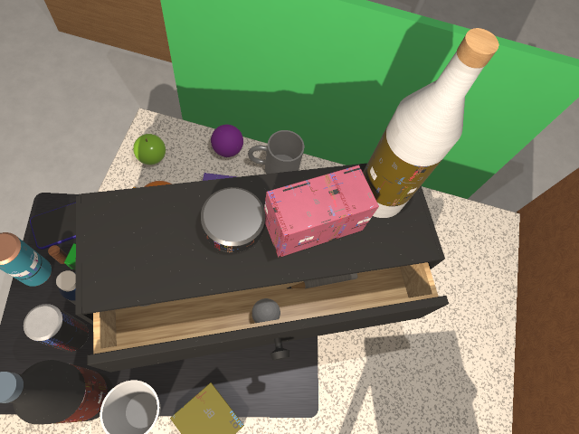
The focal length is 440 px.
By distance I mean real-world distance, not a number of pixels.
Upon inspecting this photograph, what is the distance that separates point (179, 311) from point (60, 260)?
0.277m

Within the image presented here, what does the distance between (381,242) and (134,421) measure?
0.489 m

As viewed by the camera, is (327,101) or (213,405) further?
(327,101)

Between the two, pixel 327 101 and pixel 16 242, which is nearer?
pixel 16 242

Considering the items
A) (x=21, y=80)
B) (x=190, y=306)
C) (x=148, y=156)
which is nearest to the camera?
(x=190, y=306)

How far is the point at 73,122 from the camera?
1815mm

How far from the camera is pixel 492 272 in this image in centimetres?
89.6

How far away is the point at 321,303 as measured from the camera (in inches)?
27.62

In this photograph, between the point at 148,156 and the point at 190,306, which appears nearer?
the point at 190,306

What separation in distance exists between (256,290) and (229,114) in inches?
27.19

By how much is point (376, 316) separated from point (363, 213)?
0.148 meters

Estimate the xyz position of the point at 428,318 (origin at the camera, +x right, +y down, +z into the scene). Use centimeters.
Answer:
(26.4, 19.3, 84.3)

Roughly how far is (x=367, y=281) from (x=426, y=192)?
32.6 cm

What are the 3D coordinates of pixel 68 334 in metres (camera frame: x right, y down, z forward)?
(-0.337, 0.179, 0.677)

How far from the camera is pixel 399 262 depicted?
620 mm

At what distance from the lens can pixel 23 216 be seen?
64.35 inches

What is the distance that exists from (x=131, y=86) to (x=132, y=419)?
1555 mm

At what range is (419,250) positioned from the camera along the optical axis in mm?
631

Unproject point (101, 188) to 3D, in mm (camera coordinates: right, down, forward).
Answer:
(-371, -56, 876)

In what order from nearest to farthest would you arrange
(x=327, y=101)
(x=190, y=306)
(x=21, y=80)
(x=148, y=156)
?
(x=190, y=306), (x=148, y=156), (x=327, y=101), (x=21, y=80)

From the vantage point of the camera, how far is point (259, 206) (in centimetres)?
59.2

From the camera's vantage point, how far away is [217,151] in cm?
89.7

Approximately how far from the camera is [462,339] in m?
0.834
